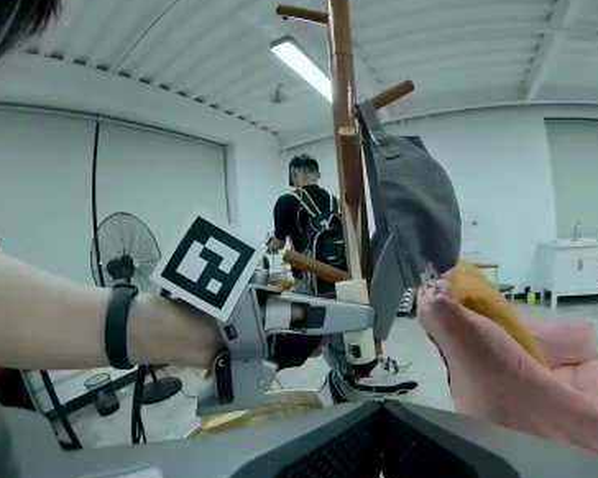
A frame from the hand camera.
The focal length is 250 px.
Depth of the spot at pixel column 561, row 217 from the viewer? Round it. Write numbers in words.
One hundred ninety-seven centimetres.
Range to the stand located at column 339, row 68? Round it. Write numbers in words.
Thirty-one centimetres.
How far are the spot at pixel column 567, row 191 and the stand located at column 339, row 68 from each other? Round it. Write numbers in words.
Three hundred sixty centimetres.
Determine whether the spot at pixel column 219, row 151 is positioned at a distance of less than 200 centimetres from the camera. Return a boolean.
False
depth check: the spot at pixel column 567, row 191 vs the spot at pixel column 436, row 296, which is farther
The spot at pixel column 567, row 191.
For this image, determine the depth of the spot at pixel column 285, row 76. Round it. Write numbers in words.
Two hundred sixty-eight centimetres.
